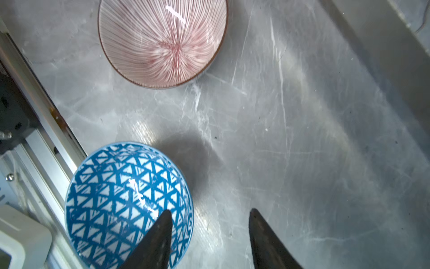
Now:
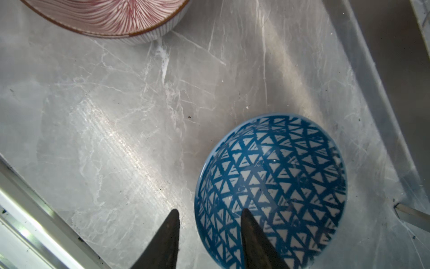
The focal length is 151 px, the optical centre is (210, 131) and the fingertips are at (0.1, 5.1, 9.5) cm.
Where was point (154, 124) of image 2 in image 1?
[188, 143]
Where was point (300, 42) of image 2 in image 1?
[318, 70]
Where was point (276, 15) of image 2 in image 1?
[292, 49]
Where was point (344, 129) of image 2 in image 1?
[377, 151]
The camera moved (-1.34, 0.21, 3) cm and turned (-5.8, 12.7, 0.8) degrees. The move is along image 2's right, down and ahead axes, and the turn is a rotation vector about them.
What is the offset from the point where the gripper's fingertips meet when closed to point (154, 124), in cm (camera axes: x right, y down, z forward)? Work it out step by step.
In image 1: (188, 143)
Lens distortion: small
Without the rotation = (188, 143) rotated by (5.8, -12.7, -0.8) degrees = (152, 128)
Disparity in y = 128 - 124 = 4 px, too small to triangulate
Depth ≈ 14.6 cm
Right of the camera = (x - centre x) · depth / focal length = (154 - 210) · 14.6 / 151 = -5.4 cm
Down from the camera = (y - centre y) · depth / focal length = (124 - 131) · 14.6 / 151 = -0.7 cm
From the fingertips = (right, down, depth) - fingertips = (-5.4, -0.7, 14.6) - (0.1, 5.1, 9.5) = (-5.5, -5.8, 5.1) cm
Would closing now pinch that exact spot? no
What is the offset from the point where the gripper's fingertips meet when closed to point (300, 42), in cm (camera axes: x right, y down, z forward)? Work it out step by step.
In image 1: (318, 70)
Lens distortion: small
Without the rotation = (318, 70) rotated by (5.8, -12.7, -0.8) degrees = (276, 59)
Disparity in x = 276 - 300 = -24 px
Pixels from centre = 276 - 210 = 66 px
Depth = (focal length · move right - pixels from centre · move ahead) / disparity = (151 · (-1.34) - 66 · 3) / (-24) = (-202.34 - 198) / (-24) = -400.34 / (-24) = 16.7 cm
Right of the camera ≈ 10.1 cm
Down from the camera ≈ -9.1 cm
From the fingertips = (right, down, depth) - fingertips = (10.1, -9.1, 16.7) - (0.1, 5.1, 9.5) = (10.0, -14.2, 7.2) cm
Would closing now pinch that exact spot? no
